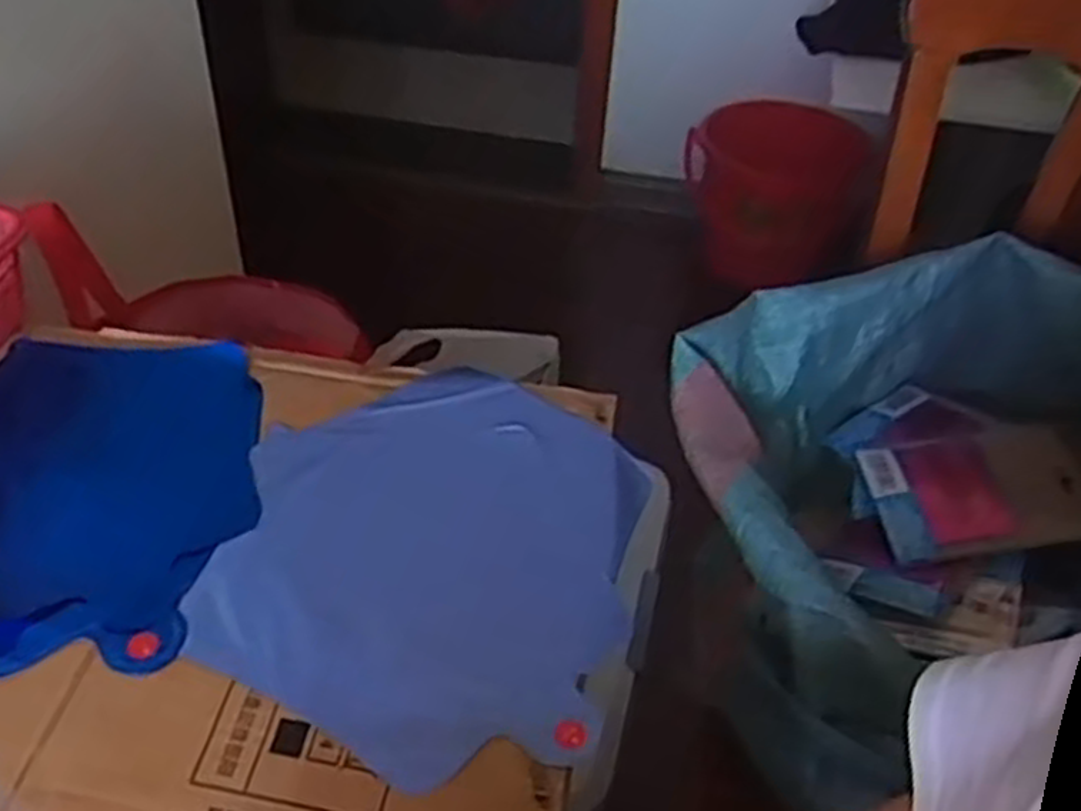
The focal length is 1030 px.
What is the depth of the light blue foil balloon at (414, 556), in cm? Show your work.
Edges: (180, 612), (628, 612)
Real size ≈ 26.1 cm
Size in pixels = 628 − 180 = 448 px
Distance = focal length × real size ÷ size in pixels = 1030 × 26.1 ÷ 448 = 60.0 cm
